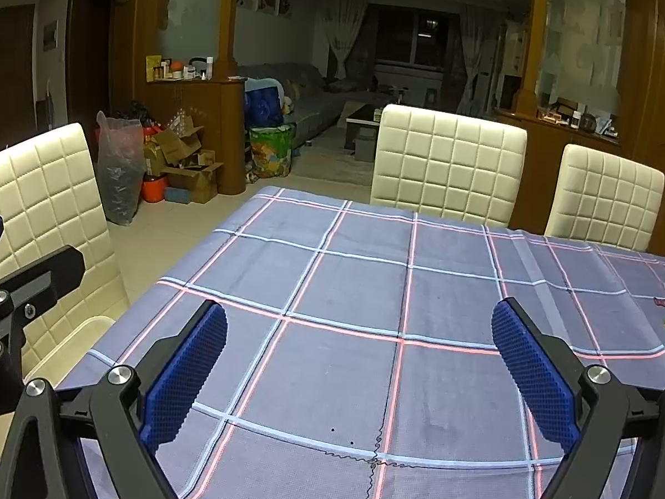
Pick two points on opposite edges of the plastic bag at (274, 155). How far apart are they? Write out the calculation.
Real span ≈ 42.4 cm
Edges: (271, 127), (277, 176)
Span in pixels = √((277 − 271)² + (176 − 127)²) = 49 px
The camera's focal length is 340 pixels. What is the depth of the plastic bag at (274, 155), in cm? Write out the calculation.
Distance from the camera = focal length × real span / span in pixels = 340 × 42.4 / 49 = 294.2 cm
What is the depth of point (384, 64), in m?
5.132
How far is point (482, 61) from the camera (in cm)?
488.9
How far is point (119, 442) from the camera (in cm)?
4.7
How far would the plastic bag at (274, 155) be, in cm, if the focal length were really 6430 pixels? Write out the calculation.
Distance from the camera = focal length × real span / span in pixels = 6430 × 42.4 / 49 = 5563.9 cm
